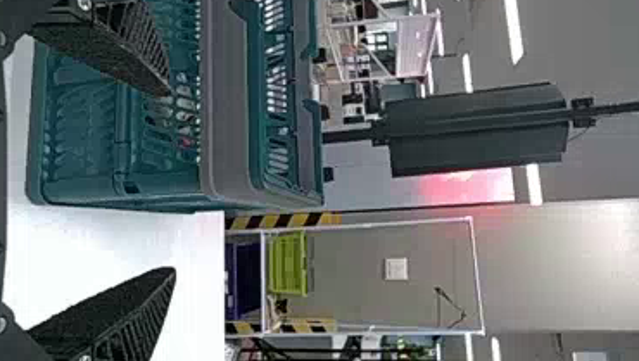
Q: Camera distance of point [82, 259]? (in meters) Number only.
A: 0.412
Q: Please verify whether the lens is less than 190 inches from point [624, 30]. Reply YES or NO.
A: YES
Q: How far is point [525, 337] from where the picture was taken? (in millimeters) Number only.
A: 3324
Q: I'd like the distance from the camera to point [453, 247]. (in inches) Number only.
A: 86.0
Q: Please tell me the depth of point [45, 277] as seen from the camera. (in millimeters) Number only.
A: 369
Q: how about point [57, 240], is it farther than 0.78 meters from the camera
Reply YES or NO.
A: NO
